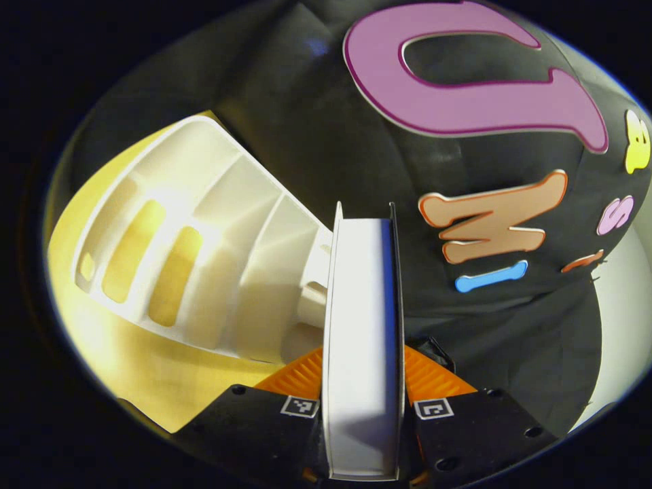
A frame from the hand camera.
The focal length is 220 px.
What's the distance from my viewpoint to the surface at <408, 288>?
65.1 centimeters
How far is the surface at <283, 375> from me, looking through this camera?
9.2 centimeters
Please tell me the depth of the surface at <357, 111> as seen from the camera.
23.2 centimeters
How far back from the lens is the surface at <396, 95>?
16.3 centimeters
